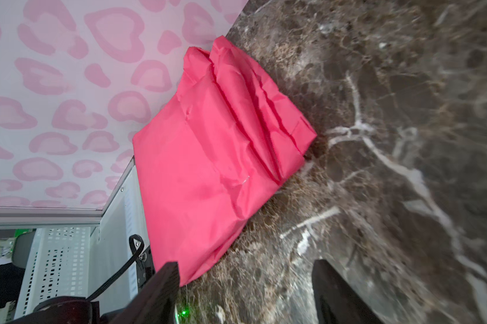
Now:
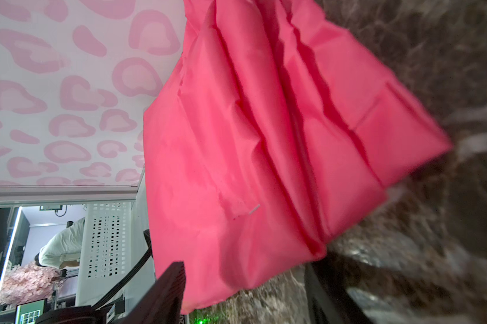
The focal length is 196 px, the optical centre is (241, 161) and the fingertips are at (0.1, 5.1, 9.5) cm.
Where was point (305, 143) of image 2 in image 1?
[271, 142]
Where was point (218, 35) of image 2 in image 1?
[218, 88]
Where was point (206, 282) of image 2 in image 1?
[213, 230]
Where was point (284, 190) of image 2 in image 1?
[263, 163]
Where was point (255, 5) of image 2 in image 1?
[241, 75]
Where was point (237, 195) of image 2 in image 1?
[234, 173]
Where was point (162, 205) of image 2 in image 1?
[159, 199]
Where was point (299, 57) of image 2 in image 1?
[268, 105]
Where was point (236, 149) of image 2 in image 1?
[235, 148]
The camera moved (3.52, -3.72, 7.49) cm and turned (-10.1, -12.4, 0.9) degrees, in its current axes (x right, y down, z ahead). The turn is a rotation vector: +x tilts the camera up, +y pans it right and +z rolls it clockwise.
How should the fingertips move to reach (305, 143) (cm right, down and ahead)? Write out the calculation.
Same point in image 1: (271, 142)
Lens distortion: small
Corrected for the turn = (271, 142) rotated by (10.1, 12.4, -0.9) degrees = (318, 103)
Shift in y = 103 - 143 = -40 px
Pixels from centre = 103 - 161 = -58 px
Depth = (focal length × move down - pixels from centre × move ahead) / shift = (196 × (-3.72) - (-58) × 7.49) / (-40) = (-729.12 - (-434.42)) / (-40) = -294.7 / (-40) = 7.4 cm
Right of the camera = (x - centre x) × depth / focal length = (305 - 241) × 7.4 / 196 = 2.4 cm
Down from the camera = (y - centre y) × depth / focal length = (143 - 161) × 7.4 / 196 = -0.7 cm
From the fingertips = (right, down, depth) - fingertips = (2.4, -0.7, 7.4) - (0.1, 5.1, 9.5) = (2.3, -5.8, -2.1) cm
Between the fingers? no
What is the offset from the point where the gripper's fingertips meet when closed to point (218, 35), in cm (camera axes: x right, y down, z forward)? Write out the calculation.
Same point in image 1: (218, 88)
Lens distortion: small
Corrected for the turn = (218, 88) rotated by (10.1, 12.4, -0.9) degrees = (259, 46)
Shift in x = 259 - 218 = 41 px
Pixels from centre = 259 - 241 = 18 px
Depth = (focal length × move right - pixels from centre × move ahead) / shift = (196 × 3.52 - 18 × 7.49) / 41 = (689.92 - 134.82) / 41 = 555.1 / 41 = 13.5 cm
Right of the camera ≈ -1.6 cm
Down from the camera ≈ -8.1 cm
From the fingertips = (right, down, depth) - fingertips = (-1.6, -8.1, 13.5) - (0.1, 5.1, 9.5) = (-1.7, -13.2, 4.0) cm
Between the fingers? no
